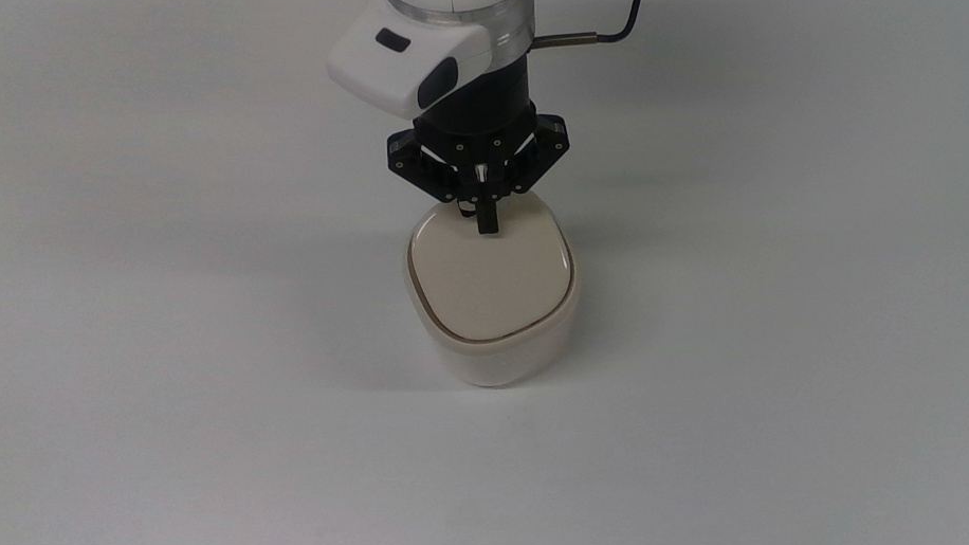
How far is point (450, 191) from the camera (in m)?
0.673
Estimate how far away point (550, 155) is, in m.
0.660
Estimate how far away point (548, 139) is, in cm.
65.8
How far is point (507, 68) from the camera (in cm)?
58.0
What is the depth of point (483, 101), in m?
0.583
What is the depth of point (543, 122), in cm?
65.4
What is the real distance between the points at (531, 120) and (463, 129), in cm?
5.7
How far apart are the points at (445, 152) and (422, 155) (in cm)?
1.9
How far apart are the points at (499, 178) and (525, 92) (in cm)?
7.8
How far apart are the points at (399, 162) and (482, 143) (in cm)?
5.8
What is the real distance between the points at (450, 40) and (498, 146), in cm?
12.6
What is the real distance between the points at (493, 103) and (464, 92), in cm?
2.0
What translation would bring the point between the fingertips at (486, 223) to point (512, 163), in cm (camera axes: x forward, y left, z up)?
-3.3, -2.2, 4.5
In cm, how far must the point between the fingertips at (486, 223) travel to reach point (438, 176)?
6.1
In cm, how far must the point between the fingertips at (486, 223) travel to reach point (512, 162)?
6.1
